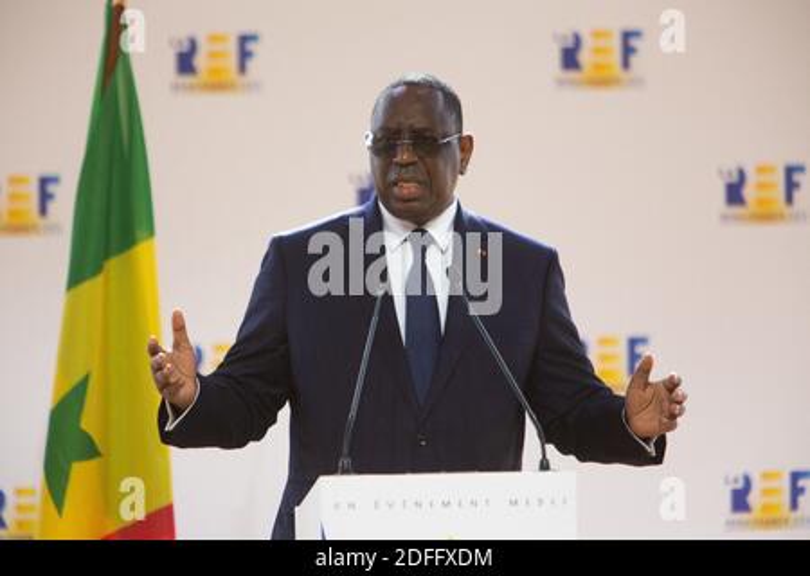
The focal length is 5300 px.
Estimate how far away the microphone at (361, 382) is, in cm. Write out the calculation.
Edge pixels: (378, 294), (344, 475)
Physical size across the view ≈ 28.0 cm
Apparent size = √((378 - 344)² + (475 - 294)²) = 184 px
Distance = focal length · physical size / apparent size = 5300 · 28.0 / 184 = 806.5 cm
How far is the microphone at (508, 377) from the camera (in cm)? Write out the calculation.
Edge pixels: (463, 288), (546, 471)
Physical size across the view ≈ 31.5 cm
Apparent size = √((546 - 463)² + (471 - 288)²) = 201 px
Distance = focal length · physical size / apparent size = 5300 · 31.5 / 201 = 830.6 cm
